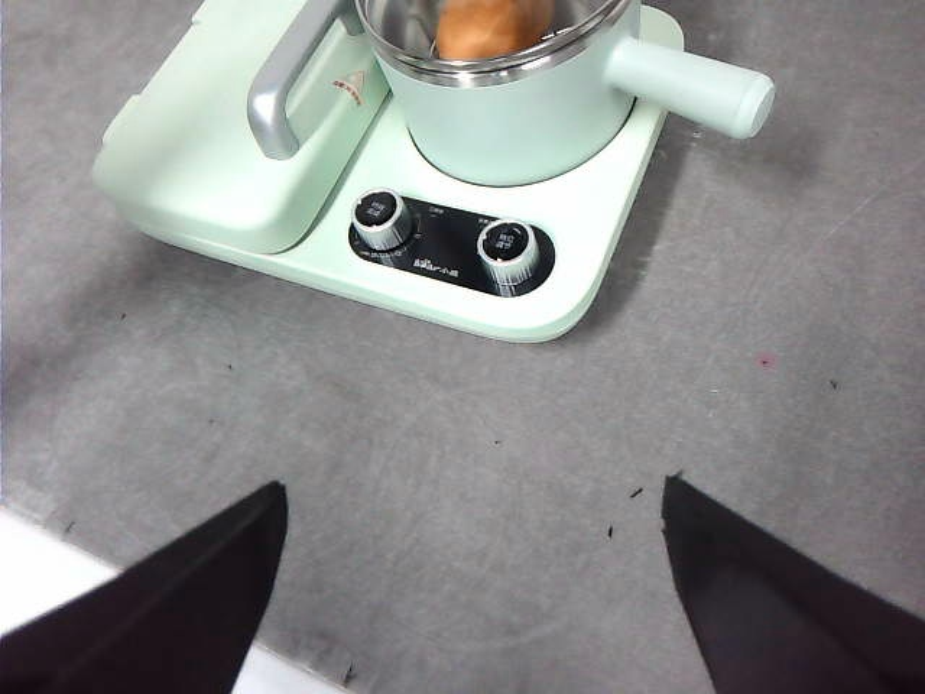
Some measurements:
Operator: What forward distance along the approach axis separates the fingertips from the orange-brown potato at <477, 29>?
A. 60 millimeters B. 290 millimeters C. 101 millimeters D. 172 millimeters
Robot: B
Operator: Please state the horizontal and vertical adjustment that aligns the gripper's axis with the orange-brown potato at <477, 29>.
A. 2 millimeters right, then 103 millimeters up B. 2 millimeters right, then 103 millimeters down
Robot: A
